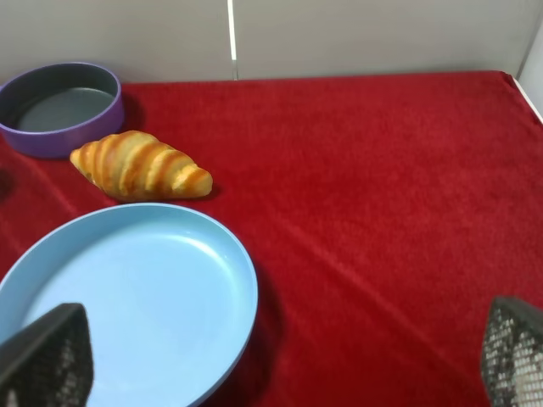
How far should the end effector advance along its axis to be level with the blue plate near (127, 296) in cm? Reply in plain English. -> Approx. 26.8 centimetres.
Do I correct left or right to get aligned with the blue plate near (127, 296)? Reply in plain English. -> That's left.
